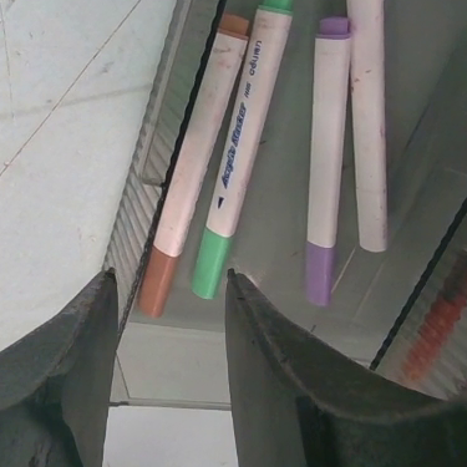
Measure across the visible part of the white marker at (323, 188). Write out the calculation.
Actual span ≈ 12.1 cm
Edges: (317, 304), (334, 18)
Span in pixels = √((334 − 317)² + (304 − 18)²) = 287 px
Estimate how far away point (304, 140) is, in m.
0.227
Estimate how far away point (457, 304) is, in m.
0.190
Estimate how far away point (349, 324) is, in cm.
27.2
